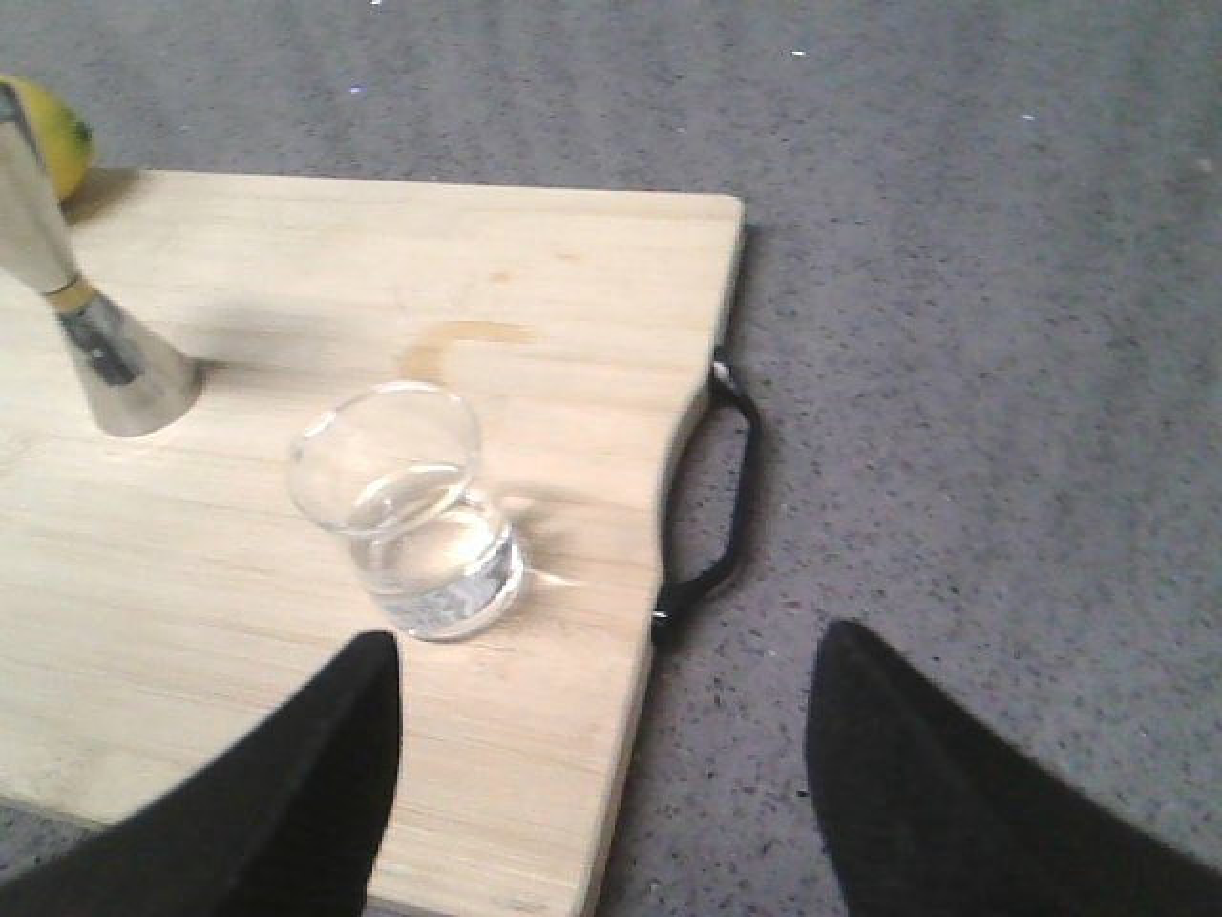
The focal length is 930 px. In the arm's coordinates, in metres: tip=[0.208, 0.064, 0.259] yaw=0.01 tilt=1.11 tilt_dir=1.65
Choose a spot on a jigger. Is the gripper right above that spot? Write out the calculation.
Jigger: at (138, 381)
Spot straight below the gripper: below the picture
Gap right in the picture ≈ -0.183 m
Gap up in the picture ≈ 0.190 m
Picture right, in the arm's axes = (cos(yaw), sin(yaw)) = (cos(0.01), sin(0.01)) = (1.000, 0.010)
Picture up, in the arm's axes = (-sin(yaw), cos(yaw)) = (-0.010, 1.000)
Move = gap right × picture right + gap up × picture up = -0.183 × (1.000, 0.010) + 0.190 × (-0.010, 1.000) = (-0.185, 0.188) m
Goal = tip + move = (0.208, 0.064) + (-0.185, 0.188) = (0.023, 0.252) m
Length of the move = √((-0.185)² + 0.188²) = 0.264 m
Lined up (within 0.02 m)? 0.264 ≥ 0.02, so no
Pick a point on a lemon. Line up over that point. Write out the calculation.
Lemon: at (65, 138)
Spot straight below the gripper: below the picture
Gap right in the picture ≈ -0.246 m
Gap up in the picture ≈ 0.325 m
Picture right, in the arm's axes = (cos(yaw), sin(yaw)) = (cos(0.01), sin(0.01)) = (1.000, 0.010)
Picture up, in the arm's axes = (-sin(yaw), cos(yaw)) = (-0.010, 1.000)
Move = gap right × picture right + gap up × picture up = -0.246 × (1.000, 0.010) + 0.325 × (-0.010, 1.000) = (-0.249, 0.323) m
Goal = tip + move = (0.208, 0.064) + (-0.249, 0.323) = (-0.041, 0.387) m
Length of the move = √((-0.249)² + 0.323²) = 0.408 m
Already lined up (within 0.02 m)? 0.408 ≥ 0.02, so no
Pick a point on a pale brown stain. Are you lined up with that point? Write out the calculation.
Pale brown stain: at (422, 362)
Spot straight below the gripper: below the picture
Gap right in the picture ≈ -0.086 m
Gap up in the picture ≈ 0.200 m
Picture right, in the arm's axes = (cos(yaw), sin(yaw)) = (cos(0.01), sin(0.01)) = (1.000, 0.010)
Picture up, in the arm's axes = (-sin(yaw), cos(yaw)) = (-0.010, 1.000)
Move = gap right × picture right + gap up × picture up = -0.086 × (1.000, 0.010) + 0.200 × (-0.010, 1.000) = (-0.088, 0.199) m
Goal = tip + move = (0.208, 0.064) + (-0.088, 0.199) = (0.120, 0.263) m
Length of the move = √((-0.088)² + 0.199²) = 0.218 m
Lined up (within 0.02 m)? 0.218 ≥ 0.02, so no
